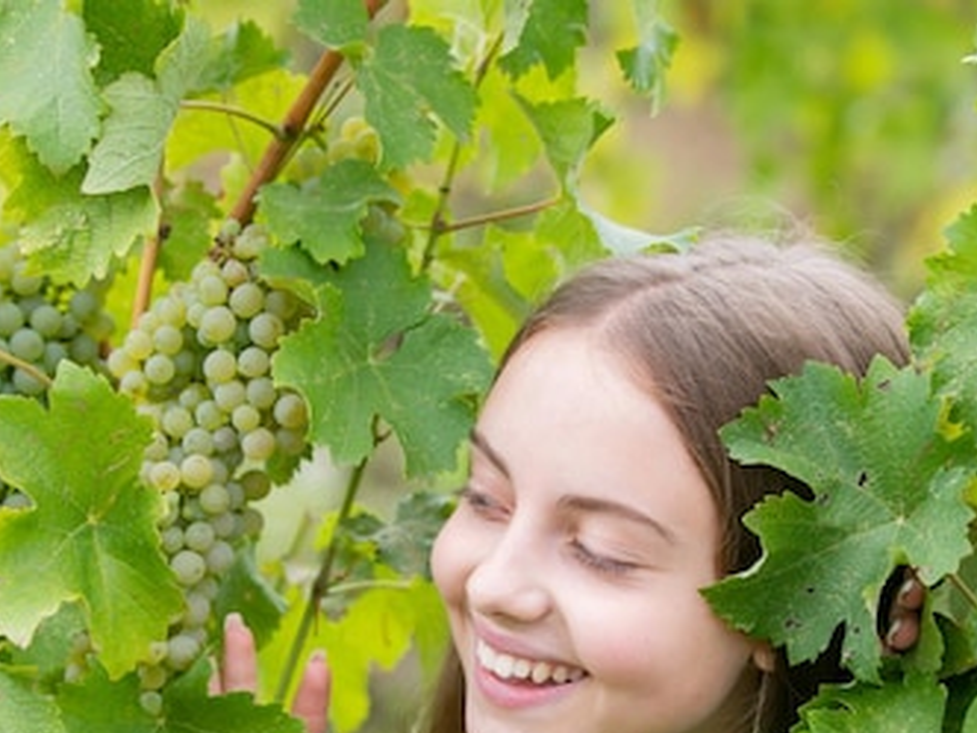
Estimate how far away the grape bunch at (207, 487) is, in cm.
167.2
